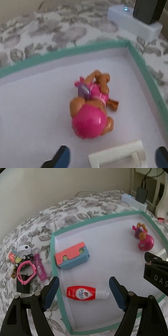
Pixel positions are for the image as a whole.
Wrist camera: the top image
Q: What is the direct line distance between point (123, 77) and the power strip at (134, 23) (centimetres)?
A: Close to 12.5 centimetres.
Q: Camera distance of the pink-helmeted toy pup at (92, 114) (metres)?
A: The pink-helmeted toy pup at (92, 114) sits about 0.121 metres away.
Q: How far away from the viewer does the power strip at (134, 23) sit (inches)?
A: I'd estimate 9.3 inches.
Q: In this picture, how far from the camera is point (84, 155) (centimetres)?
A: Roughly 13.5 centimetres.
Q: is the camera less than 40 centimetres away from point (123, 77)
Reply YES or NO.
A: YES.
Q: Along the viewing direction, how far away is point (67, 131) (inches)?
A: Approximately 6.0 inches.
